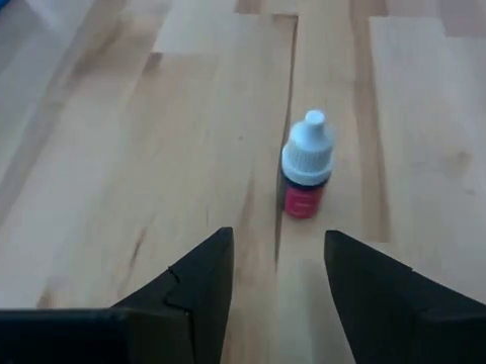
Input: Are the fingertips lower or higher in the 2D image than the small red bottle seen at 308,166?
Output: lower
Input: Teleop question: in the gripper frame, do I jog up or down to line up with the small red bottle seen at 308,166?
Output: up
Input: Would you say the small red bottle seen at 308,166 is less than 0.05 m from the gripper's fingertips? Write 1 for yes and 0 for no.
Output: 1
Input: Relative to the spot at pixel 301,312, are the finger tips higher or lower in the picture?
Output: higher
